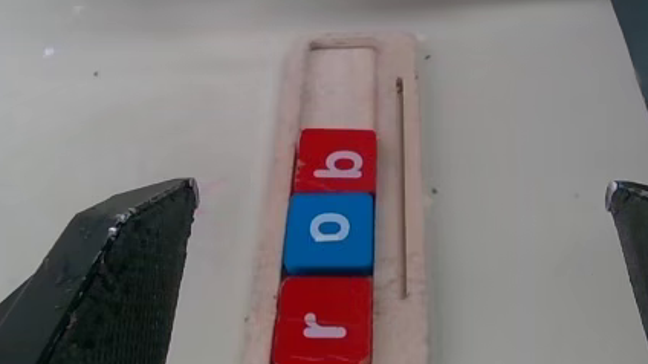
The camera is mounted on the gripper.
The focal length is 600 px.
Held up at the same distance, which would hide a smaller area of the wall behind it, the blue block at <329, 237> or the wooden tray at <343, 80>?

The blue block.

Would a sleeve tailored to the wooden tray at <343, 80> be too loose on the blue block at <329, 237>?

Yes.

